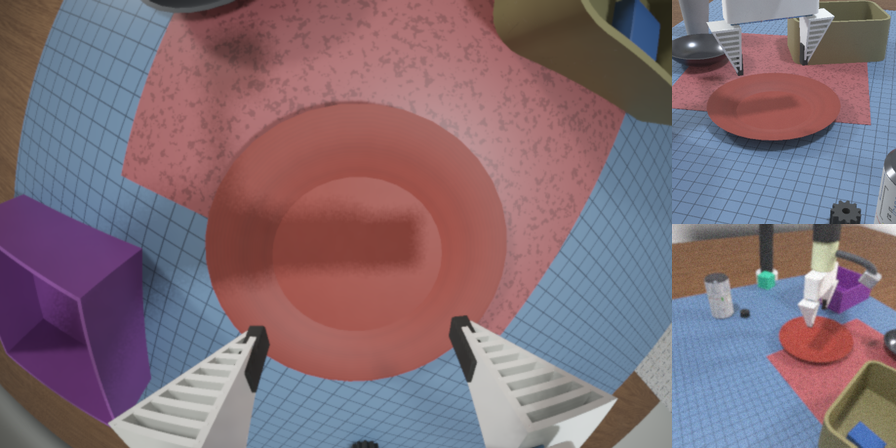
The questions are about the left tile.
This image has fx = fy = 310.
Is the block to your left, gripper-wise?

no

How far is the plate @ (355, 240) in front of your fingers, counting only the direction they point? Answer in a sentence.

To be level with the plate @ (355, 240), the gripper must still advance 2.7 inches.

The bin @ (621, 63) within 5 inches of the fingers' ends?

no

